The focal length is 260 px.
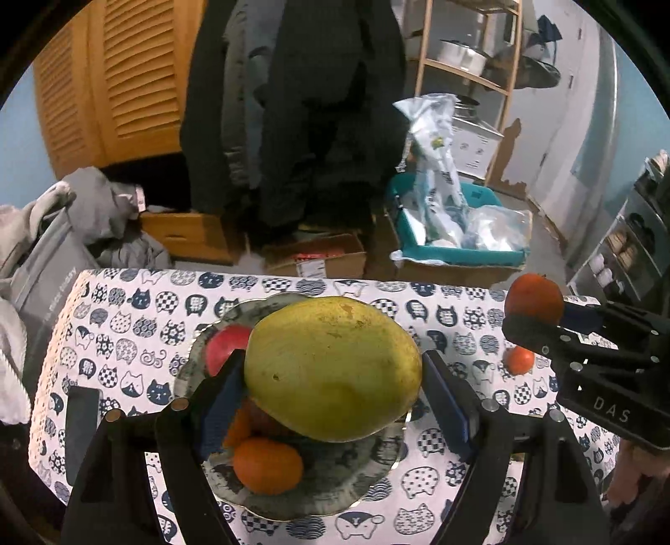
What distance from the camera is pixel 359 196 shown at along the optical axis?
589 mm

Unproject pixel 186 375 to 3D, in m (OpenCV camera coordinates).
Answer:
(-0.164, 0.104, 0.241)

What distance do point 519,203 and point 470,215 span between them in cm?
148.4

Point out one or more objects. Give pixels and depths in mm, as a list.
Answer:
- small orange (519,361): 284 mm
- grey patterned plate (335,495): 200 mm
- red apple (224,346): 237 mm
- large yellow-green mango (333,367): 87 mm

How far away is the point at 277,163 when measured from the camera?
0.428 metres

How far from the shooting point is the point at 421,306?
13.38 inches

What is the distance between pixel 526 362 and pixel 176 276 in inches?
20.94

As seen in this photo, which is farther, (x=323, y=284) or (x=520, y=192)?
(x=520, y=192)

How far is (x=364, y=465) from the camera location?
220mm

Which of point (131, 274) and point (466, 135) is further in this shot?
point (466, 135)

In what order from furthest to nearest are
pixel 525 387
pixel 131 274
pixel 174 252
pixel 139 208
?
1. pixel 174 252
2. pixel 139 208
3. pixel 131 274
4. pixel 525 387

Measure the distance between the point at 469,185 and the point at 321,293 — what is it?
597 millimetres

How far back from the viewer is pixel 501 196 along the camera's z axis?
1.472m

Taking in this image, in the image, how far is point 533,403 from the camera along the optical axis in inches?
10.76

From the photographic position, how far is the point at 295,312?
0.331 ft

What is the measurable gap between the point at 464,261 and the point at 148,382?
60.4 centimetres

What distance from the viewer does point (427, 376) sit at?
3.95 inches

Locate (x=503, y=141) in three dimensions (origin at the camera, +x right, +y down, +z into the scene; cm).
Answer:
(111.0, -92.3, 121.4)
